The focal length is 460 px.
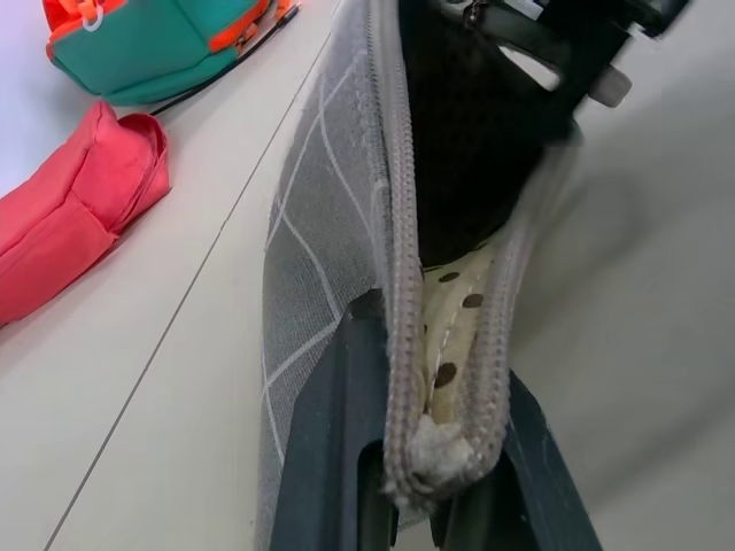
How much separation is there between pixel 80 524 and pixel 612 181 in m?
0.281

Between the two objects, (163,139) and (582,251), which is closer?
(582,251)

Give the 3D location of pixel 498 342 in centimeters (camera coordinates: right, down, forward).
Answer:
(2.0, 0.9, 6.5)

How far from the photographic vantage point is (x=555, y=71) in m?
0.132

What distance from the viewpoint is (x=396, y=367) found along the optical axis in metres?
0.062

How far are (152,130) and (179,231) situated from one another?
132mm

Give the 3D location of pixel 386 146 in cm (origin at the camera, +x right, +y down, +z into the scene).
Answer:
(0.4, -2.4, 8.2)

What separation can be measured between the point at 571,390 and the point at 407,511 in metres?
0.097

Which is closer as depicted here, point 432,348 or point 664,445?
point 432,348

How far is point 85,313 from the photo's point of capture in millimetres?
347

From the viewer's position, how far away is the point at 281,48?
1.580 ft

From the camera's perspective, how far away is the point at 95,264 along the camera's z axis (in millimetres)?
390

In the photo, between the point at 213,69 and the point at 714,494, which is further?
the point at 213,69

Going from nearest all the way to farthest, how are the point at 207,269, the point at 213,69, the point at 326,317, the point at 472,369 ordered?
the point at 472,369 → the point at 326,317 → the point at 207,269 → the point at 213,69

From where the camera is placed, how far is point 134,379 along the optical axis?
26.3 cm

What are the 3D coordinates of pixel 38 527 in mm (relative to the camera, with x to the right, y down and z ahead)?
(-163, 125, 229)

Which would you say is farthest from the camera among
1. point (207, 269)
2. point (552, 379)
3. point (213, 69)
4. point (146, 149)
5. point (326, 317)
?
point (213, 69)

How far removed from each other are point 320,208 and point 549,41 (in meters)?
0.083

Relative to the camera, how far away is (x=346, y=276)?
101 millimetres

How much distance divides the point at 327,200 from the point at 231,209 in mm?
239

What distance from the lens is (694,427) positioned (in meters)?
0.117

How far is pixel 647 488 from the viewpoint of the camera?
0.114 meters
